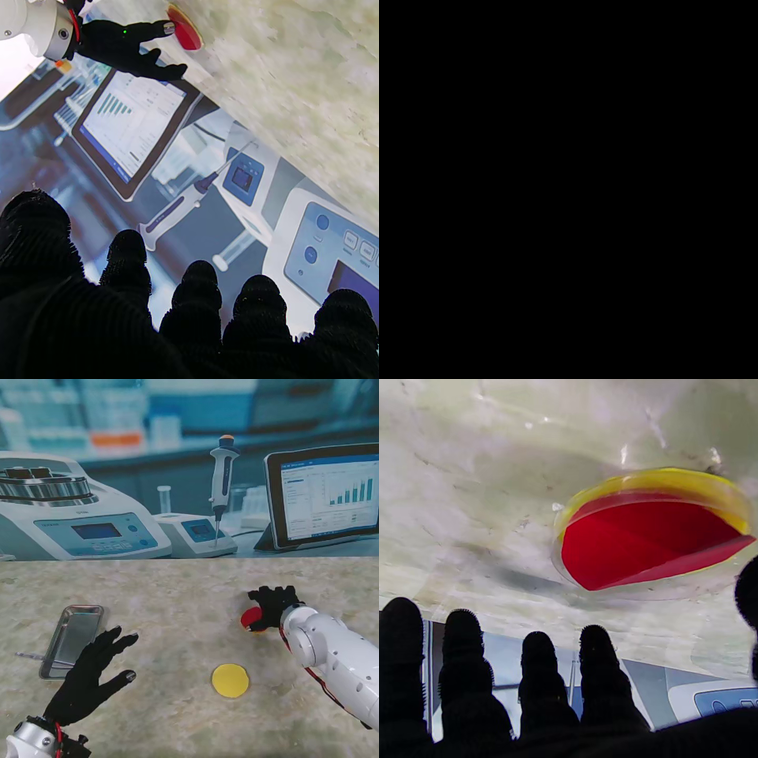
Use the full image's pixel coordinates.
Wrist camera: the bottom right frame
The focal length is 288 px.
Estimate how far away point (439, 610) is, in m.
0.29
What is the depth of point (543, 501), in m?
0.12
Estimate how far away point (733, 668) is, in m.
0.36
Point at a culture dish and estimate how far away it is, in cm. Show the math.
Location: (650, 531)
Opposite edges: (553, 545), (749, 504)
Span in the image = √((749 - 553)² + (545 - 504)²) = 200 px
Physical span ≈ 8.5 cm
Distance = focal length · physical span / span in the image = 288 · 8.5 / 200 = 12.2 cm
